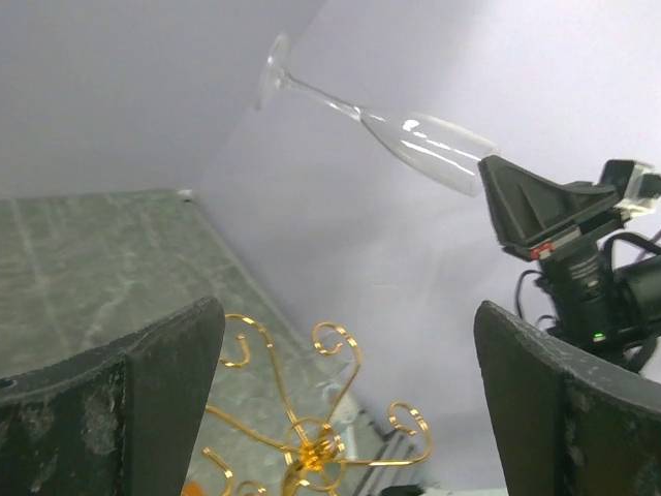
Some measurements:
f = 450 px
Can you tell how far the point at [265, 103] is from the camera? 0.939 m
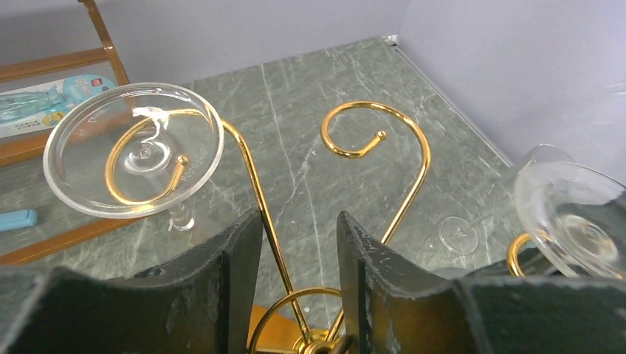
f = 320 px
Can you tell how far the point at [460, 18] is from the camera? 0.662 m
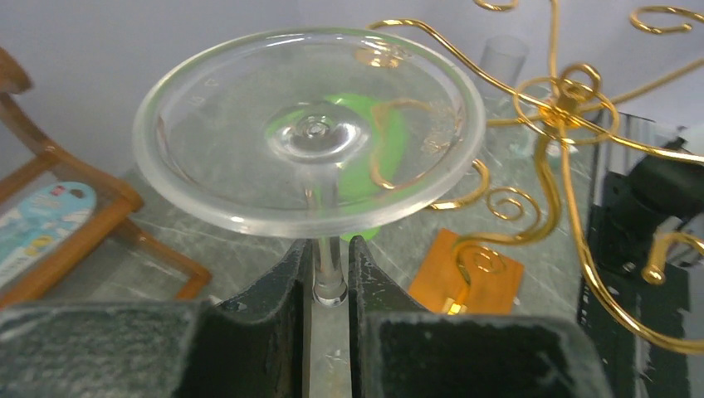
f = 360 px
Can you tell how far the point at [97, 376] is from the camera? 0.031 m
